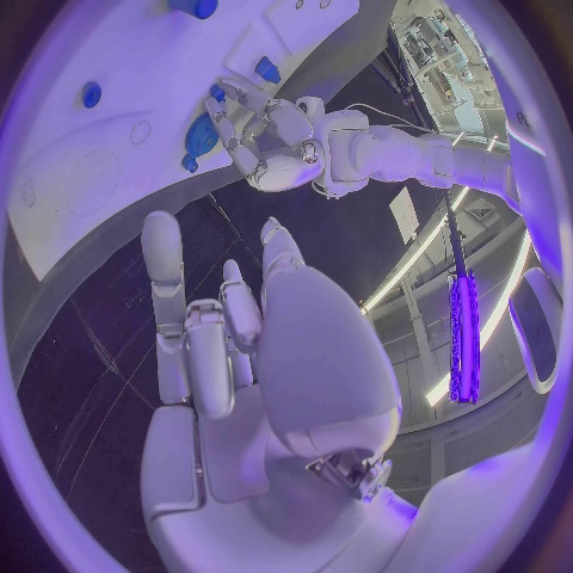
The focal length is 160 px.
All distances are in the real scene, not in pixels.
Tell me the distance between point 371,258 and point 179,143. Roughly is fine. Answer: 120 centimeters
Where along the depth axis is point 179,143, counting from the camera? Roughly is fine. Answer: 16 centimeters
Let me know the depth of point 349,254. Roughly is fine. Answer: 105 centimeters
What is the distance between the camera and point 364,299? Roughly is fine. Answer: 116 centimeters
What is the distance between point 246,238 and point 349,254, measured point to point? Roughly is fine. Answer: 70 centimeters
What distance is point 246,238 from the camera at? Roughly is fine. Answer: 102 centimeters
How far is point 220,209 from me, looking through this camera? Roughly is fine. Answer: 93 centimeters
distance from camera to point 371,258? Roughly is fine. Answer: 106 centimeters
